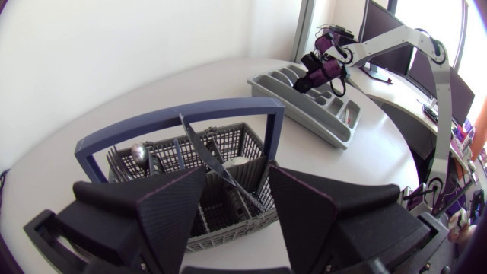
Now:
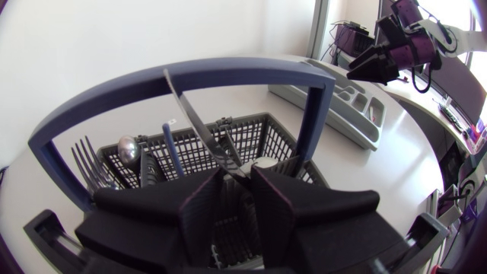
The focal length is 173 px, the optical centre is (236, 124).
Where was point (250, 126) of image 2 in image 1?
[231, 133]
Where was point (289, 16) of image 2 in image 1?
[275, 20]
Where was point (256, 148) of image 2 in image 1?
[236, 149]
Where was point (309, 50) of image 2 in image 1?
[293, 54]
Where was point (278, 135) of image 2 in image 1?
[252, 139]
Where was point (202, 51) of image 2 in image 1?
[191, 57]
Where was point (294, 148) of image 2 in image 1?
[262, 150]
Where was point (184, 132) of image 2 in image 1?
[181, 138]
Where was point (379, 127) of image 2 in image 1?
[351, 128]
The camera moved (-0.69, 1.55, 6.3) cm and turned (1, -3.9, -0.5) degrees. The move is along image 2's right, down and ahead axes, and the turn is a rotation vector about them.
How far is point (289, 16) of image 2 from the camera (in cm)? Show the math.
Match in image 1: (275, 20)
Lens distortion: too large to triangulate
Depth by eye: about 85.2 cm
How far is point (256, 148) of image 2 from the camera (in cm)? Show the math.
Match in image 1: (236, 149)
Lens distortion: small
Without the rotation = (236, 149) rotated by (-1, 3.9, 0.5) degrees = (248, 152)
Shift in x = 248 - 256 = -8 px, too small to triangulate
Depth by eye: about 23.7 cm
